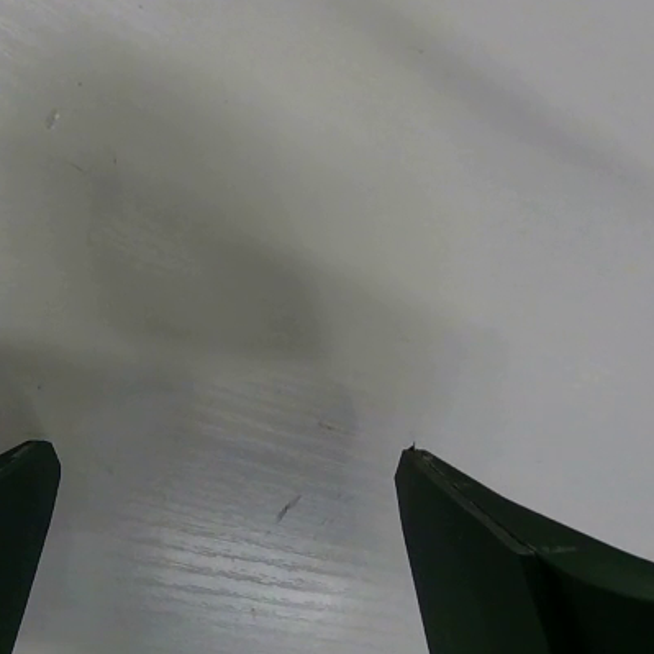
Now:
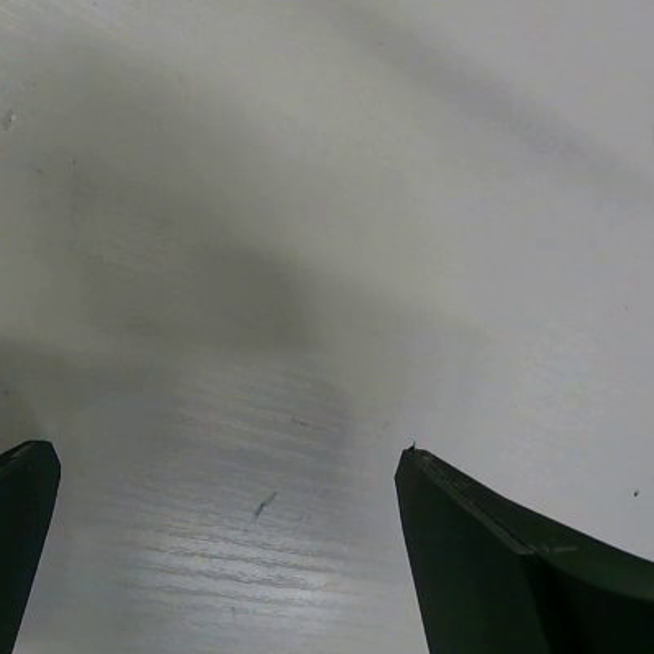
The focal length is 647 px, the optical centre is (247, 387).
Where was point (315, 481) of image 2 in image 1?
[339, 485]
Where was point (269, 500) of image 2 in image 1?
[293, 503]
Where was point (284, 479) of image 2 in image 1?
[308, 482]
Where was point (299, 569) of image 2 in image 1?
[319, 573]
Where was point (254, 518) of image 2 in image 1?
[277, 521]
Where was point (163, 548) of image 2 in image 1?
[186, 547]
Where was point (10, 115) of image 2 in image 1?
[54, 114]
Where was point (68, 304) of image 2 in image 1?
[102, 301]
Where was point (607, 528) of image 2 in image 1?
[628, 543]
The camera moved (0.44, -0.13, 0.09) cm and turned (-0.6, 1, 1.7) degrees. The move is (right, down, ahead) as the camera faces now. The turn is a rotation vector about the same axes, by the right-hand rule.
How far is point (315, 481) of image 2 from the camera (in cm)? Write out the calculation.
In image 1: (339, 485)
Lens distortion: small
Corrected for the turn = (339, 485) rotated by (0.6, -1, -1.7) degrees = (330, 475)
Shift in x = 330 − 315 = 15 px
Pixels from centre = 330 − 247 = 83 px
Depth = (focal length × move right − pixels from centre × move ahead) ÷ shift = (647 × 0.44 − 83 × 0.09) ÷ 15 = (284.68 − 7.47) ÷ 15 = 277.21 ÷ 15 = 18.5 cm
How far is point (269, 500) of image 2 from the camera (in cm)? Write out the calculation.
In image 1: (293, 503)
Lens distortion: small
Corrected for the turn = (293, 503) rotated by (0.6, -1, -1.7) degrees = (285, 495)
Shift in x = 285 − 269 = 16 px
Pixels from centre = 285 − 247 = 38 px
Depth = (focal length × move right − pixels from centre × move ahead) ÷ shift = (647 × 0.44 − 38 × 0.09) ÷ 16 = (284.68 − 3.42) ÷ 16 = 281.26 ÷ 16 = 17.6 cm
